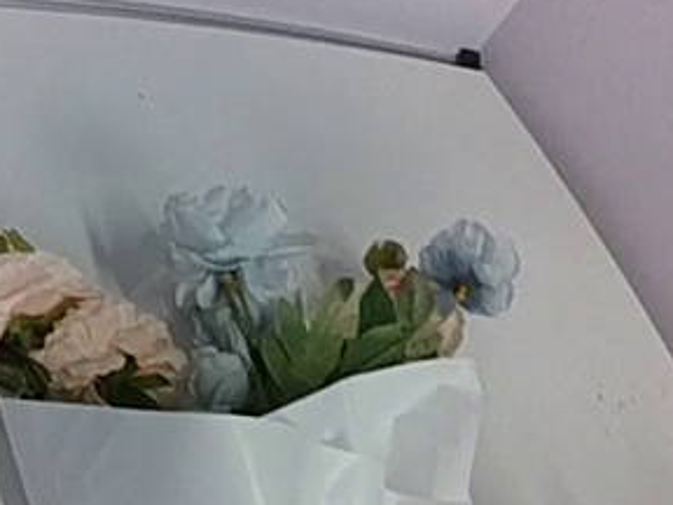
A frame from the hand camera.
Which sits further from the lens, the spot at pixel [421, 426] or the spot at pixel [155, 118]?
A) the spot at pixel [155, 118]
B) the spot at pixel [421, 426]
A
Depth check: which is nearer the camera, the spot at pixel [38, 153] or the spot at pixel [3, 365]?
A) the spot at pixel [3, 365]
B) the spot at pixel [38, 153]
A
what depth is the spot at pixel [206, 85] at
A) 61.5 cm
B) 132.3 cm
A
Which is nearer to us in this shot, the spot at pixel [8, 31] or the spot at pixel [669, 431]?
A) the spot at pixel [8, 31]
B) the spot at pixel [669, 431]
A
